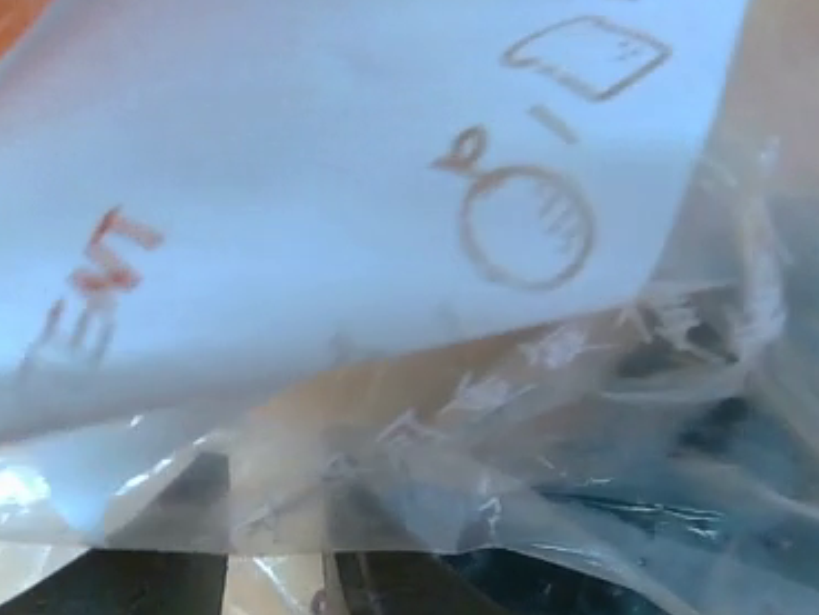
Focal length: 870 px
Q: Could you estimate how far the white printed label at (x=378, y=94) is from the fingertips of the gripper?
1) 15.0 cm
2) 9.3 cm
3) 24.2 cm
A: 2) 9.3 cm
